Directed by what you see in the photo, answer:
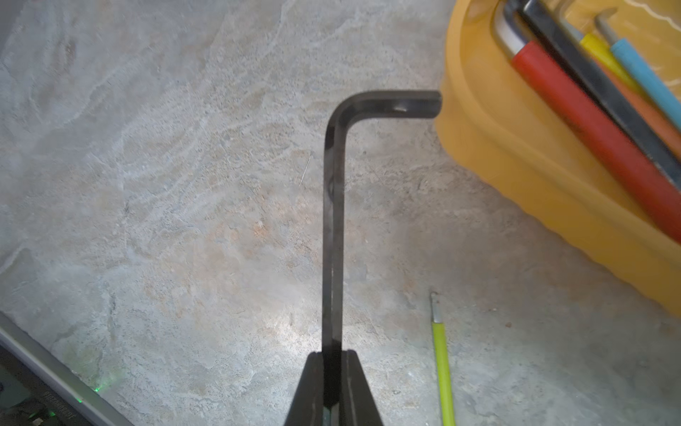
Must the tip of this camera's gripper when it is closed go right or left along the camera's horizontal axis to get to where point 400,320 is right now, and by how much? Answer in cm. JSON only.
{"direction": "right", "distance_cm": 4.8}

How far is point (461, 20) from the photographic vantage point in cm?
10.7

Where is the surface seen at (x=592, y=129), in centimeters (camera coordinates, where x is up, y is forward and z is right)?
(5.3, 14.6, 16.0)

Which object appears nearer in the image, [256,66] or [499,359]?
[499,359]

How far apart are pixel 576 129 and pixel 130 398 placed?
1.246 ft

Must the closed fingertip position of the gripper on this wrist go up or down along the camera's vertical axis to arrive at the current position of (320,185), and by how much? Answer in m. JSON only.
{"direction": "up", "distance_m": 0.077}

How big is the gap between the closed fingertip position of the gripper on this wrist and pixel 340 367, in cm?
0.6

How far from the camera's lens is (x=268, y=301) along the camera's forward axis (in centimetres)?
18.5

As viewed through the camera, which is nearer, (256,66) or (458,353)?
(458,353)

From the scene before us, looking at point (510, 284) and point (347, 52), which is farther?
point (347, 52)

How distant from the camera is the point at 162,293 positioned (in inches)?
7.85

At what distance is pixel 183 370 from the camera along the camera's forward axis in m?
0.193

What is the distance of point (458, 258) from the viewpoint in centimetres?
16.6

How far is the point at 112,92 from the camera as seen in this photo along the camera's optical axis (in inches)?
8.58

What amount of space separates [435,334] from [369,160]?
123 mm

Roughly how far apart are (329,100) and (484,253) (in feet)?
0.505

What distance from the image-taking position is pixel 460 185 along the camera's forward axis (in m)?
0.168

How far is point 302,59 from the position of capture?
0.192 m

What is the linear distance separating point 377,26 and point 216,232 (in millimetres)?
197

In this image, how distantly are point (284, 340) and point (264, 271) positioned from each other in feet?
0.167

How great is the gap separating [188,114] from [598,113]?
0.293 m

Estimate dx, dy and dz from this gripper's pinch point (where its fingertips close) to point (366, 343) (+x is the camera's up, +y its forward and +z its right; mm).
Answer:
(-30, 77, 24)

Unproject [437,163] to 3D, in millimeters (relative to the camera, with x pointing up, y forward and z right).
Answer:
(39, 171, 76)

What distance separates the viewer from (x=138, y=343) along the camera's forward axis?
0.200 metres

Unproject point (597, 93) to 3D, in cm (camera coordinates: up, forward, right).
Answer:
(7.2, 14.4, 16.0)
